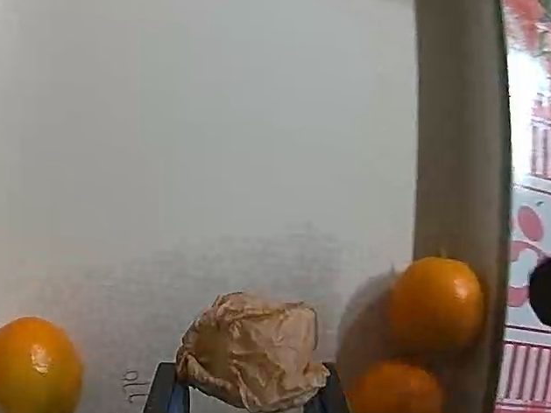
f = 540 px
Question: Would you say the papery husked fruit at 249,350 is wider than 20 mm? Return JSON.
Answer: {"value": true}

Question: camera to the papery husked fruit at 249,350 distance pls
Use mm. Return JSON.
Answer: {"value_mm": 106}

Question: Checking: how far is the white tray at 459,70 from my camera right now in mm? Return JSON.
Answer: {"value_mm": 211}

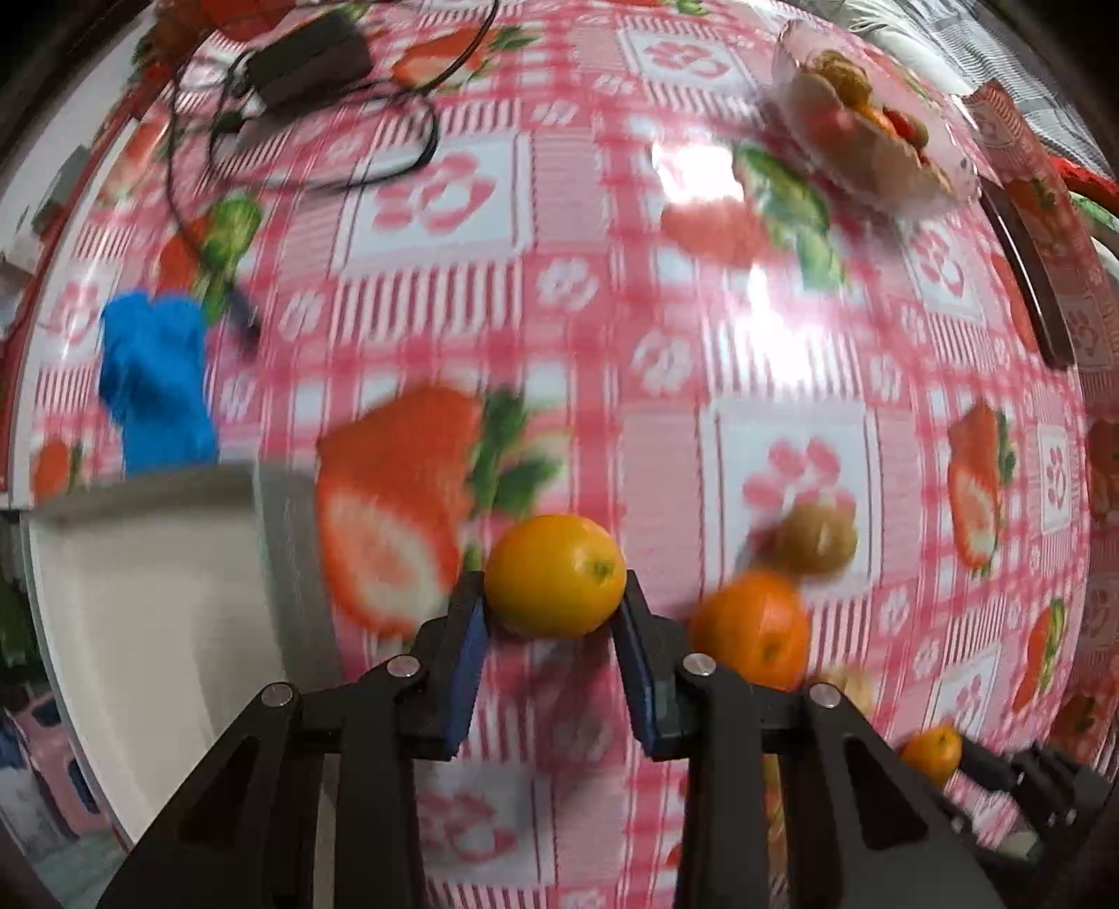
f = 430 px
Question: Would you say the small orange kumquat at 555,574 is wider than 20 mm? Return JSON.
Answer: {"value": true}

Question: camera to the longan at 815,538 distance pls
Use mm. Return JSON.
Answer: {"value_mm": 106}

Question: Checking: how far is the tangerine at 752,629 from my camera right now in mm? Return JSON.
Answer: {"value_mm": 99}

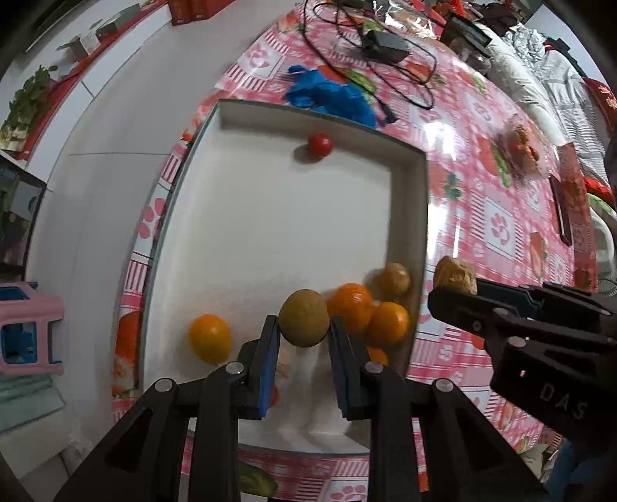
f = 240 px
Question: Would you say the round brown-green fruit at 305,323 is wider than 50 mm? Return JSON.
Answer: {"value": false}

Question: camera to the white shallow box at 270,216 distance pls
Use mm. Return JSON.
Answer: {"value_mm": 202}

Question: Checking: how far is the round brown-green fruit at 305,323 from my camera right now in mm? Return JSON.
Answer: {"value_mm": 109}

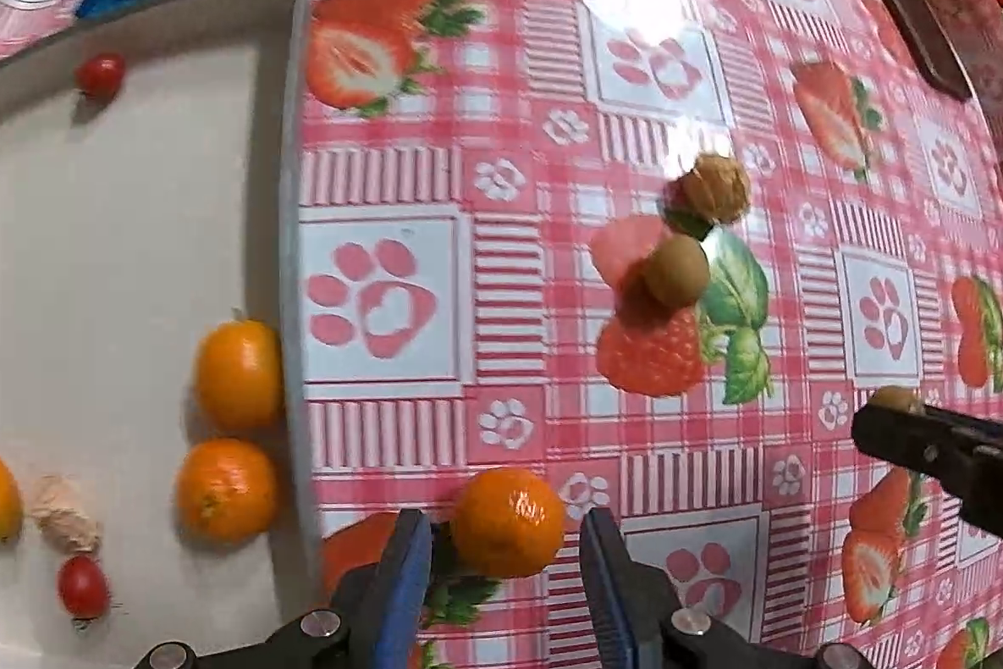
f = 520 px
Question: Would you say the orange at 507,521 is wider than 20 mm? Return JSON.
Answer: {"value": true}

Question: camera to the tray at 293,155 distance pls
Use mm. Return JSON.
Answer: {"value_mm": 158}

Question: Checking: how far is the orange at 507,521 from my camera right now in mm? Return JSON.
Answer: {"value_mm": 157}

